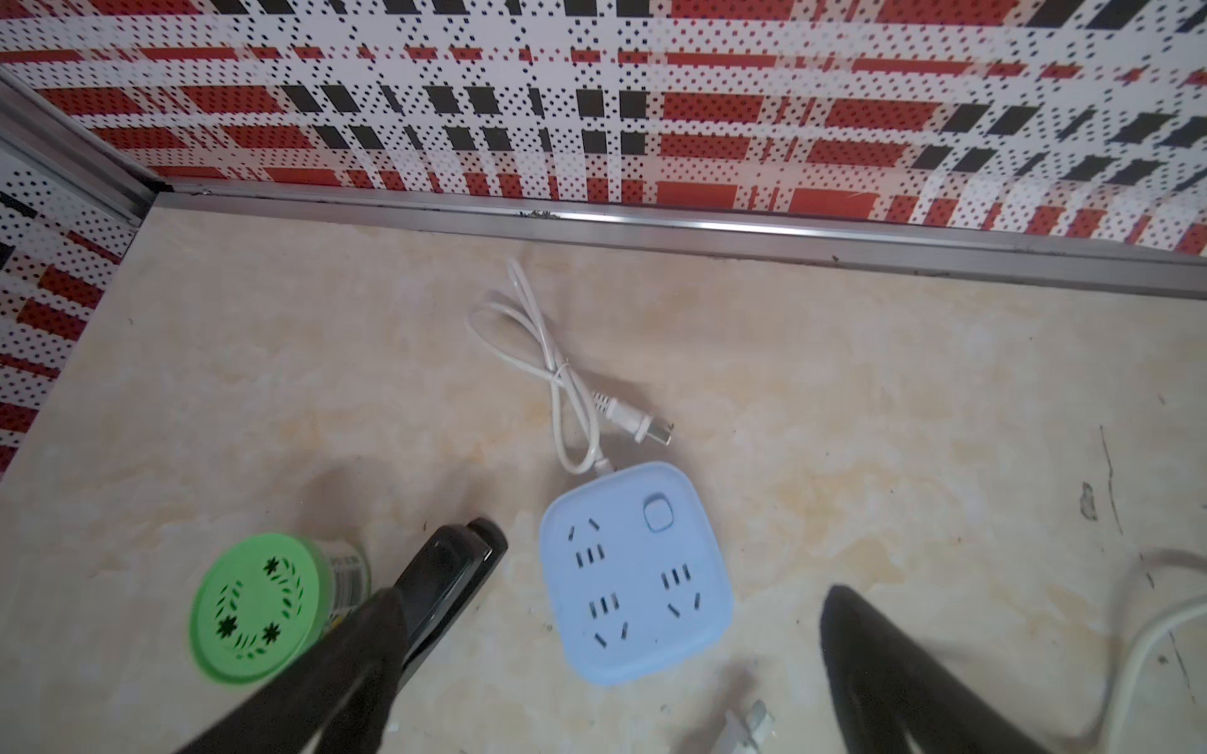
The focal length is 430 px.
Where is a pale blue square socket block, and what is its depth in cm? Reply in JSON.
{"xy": [637, 573], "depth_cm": 23.6}
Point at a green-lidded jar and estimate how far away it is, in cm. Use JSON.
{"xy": [258, 607], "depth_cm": 22.1}
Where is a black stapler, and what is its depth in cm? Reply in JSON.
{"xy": [450, 573], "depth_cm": 22.5}
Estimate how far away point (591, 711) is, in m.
0.243
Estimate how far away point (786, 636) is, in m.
0.250
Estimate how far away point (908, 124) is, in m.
0.295
